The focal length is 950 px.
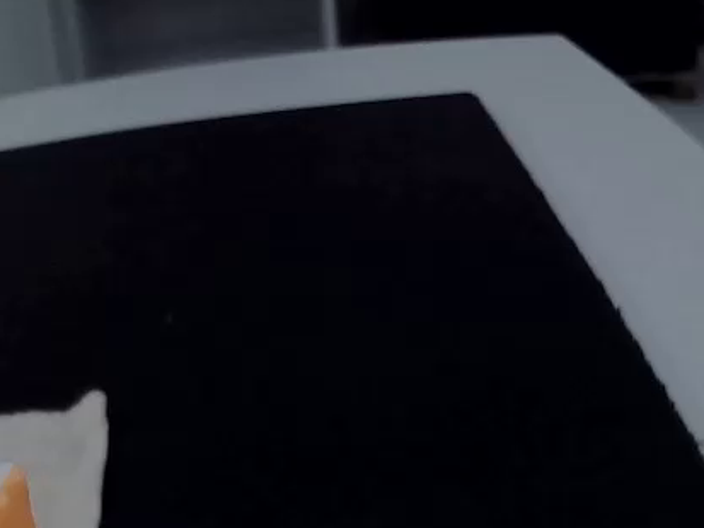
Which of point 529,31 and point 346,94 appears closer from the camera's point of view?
point 346,94

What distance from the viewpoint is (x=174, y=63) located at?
3737 millimetres

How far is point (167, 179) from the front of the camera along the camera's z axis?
73.2 centimetres

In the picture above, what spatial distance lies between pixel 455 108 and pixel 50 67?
9.957 ft

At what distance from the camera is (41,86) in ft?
11.62

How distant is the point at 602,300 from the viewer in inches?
20.60

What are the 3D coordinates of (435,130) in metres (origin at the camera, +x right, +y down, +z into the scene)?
(0.070, -0.114, 0.794)

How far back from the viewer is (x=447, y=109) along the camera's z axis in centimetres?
84.1

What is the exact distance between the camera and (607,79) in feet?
3.18

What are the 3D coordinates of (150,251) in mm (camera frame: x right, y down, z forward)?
(-134, -10, 618)

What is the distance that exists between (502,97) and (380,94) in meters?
0.12

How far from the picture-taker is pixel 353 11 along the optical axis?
13.182ft

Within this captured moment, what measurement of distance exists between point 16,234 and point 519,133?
43.4cm

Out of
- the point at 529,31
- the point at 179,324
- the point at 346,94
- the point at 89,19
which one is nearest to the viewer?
the point at 179,324

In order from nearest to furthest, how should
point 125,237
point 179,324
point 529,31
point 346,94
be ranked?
1. point 179,324
2. point 125,237
3. point 346,94
4. point 529,31

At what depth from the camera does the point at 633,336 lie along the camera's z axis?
1.601ft

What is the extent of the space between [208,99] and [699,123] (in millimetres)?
2446

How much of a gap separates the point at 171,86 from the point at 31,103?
173mm

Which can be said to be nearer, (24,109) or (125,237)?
(125,237)

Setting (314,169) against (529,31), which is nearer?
(314,169)

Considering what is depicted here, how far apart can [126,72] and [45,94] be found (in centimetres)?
281.0

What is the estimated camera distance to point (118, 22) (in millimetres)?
3823

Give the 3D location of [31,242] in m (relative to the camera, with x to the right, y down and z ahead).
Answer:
(-0.232, -0.019, 0.648)
